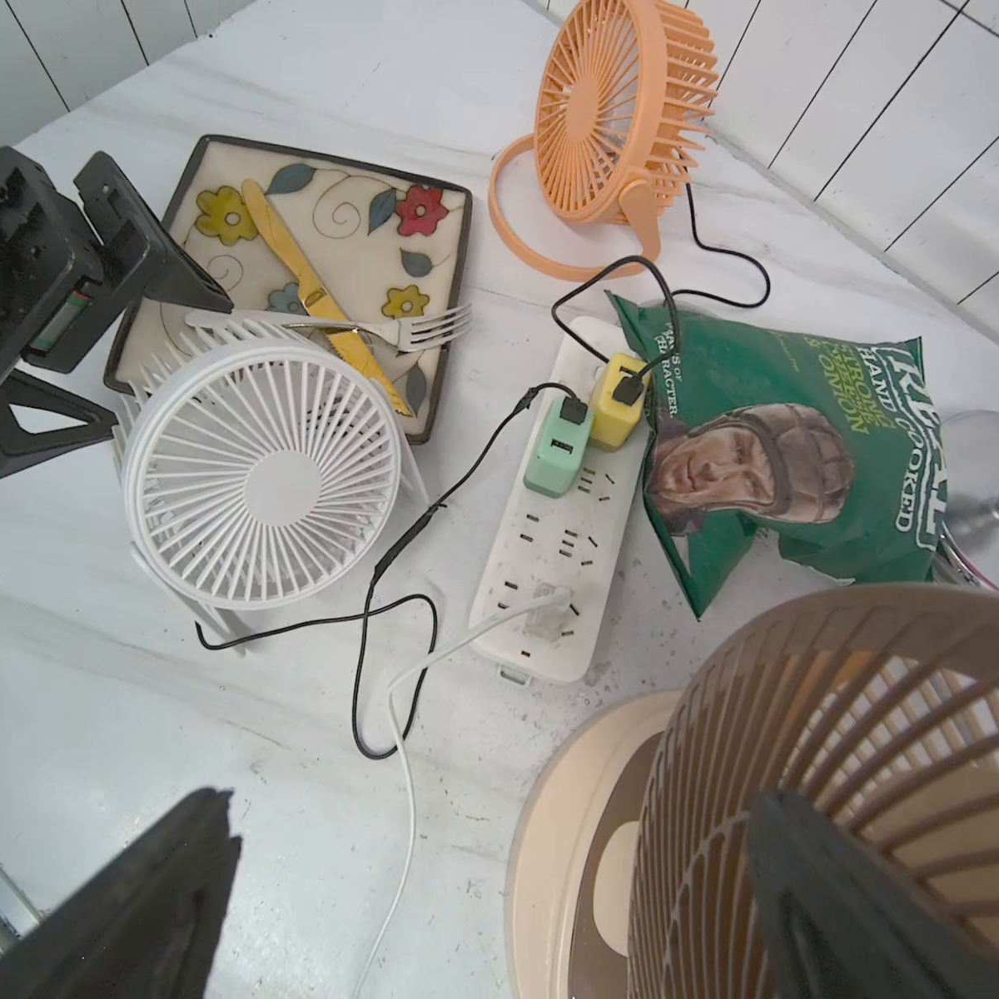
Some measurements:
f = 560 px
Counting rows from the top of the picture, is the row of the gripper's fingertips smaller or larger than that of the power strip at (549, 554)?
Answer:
larger
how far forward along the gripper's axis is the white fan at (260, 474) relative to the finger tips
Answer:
approximately 17.6 centimetres
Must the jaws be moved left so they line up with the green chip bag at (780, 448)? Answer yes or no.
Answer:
no
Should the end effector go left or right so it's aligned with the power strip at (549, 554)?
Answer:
right
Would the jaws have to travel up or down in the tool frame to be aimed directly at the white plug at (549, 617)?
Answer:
down
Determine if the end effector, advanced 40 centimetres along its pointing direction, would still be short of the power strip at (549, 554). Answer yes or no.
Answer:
no
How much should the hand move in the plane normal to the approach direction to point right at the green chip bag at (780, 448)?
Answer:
right: 15.4 centimetres, down: 2.9 centimetres
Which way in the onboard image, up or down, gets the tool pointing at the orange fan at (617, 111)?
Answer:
up
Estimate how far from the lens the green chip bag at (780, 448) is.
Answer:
approximately 31.5 centimetres
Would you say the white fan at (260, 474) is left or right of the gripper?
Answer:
left
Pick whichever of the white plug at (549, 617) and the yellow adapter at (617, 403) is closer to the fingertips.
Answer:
the white plug
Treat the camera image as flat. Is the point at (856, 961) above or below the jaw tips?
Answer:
below
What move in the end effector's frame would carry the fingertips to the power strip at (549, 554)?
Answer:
right: 2.5 centimetres, down: 9.1 centimetres, forward: 22.8 centimetres
